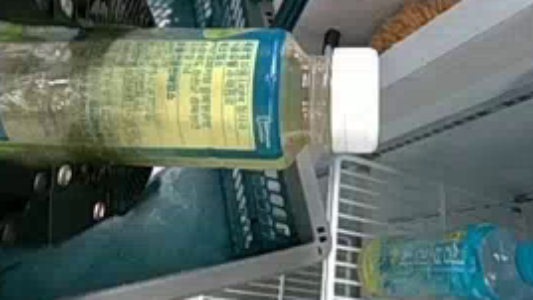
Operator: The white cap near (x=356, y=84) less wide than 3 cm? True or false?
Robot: True
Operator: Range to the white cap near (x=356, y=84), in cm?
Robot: 15.6
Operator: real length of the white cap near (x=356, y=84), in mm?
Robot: 39
